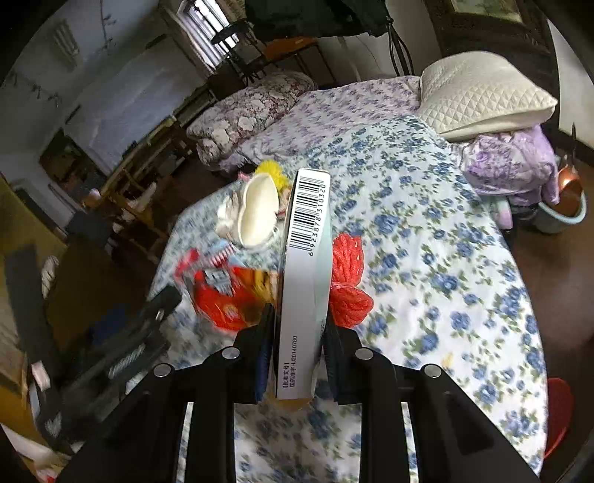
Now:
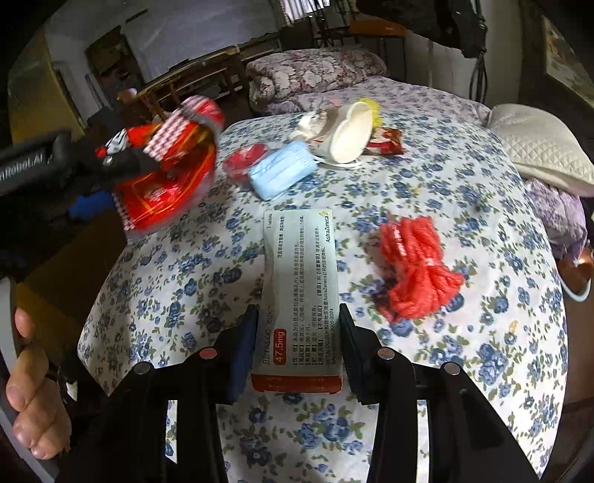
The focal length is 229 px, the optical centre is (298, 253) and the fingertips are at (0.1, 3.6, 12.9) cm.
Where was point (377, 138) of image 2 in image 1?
[283, 203]
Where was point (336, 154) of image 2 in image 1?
[249, 242]
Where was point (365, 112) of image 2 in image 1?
[265, 182]
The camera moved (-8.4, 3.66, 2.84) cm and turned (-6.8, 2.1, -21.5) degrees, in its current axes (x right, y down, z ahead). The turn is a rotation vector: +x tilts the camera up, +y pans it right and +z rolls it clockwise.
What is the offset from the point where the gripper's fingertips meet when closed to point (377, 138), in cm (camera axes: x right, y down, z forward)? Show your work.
Match in image 1: (283, 203)
Lens distortion: too large to triangulate
Depth by eye ≈ 21.4 cm
Right of the camera ≈ 8.5 cm
Down from the camera ≈ -12.4 cm
Offset = (right, down, depth) - fingertips = (8.5, -12.4, 21.4) - (0.1, 3.6, 12.9) = (8.4, -16.0, 8.5) cm
Between the fingers? no
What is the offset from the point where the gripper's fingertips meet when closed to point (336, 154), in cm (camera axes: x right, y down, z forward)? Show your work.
Match in image 1: (249, 242)
Lens distortion: small
Corrected for the turn = (249, 242) rotated by (6.8, -2.1, 21.5) degrees = (252, 196)
Disparity in x = 252 - 336 = -84 px
Pixels from centre = 252 - 298 = -46 px
Depth = (focal length * move right - pixels from centre * move ahead) / disparity = (229 * (-8.4) - (-46) * 2.84) / (-84) = (-1923.6 - (-130.64)) / (-84) = -1792.96 / (-84) = 21.3 cm
Right of the camera ≈ 3.8 cm
Down from the camera ≈ -9.9 cm
Offset = (right, down, depth) - fingertips = (3.8, -9.9, 21.3) - (0.1, 3.6, 12.9) = (3.7, -13.5, 8.4) cm
Between the fingers? no
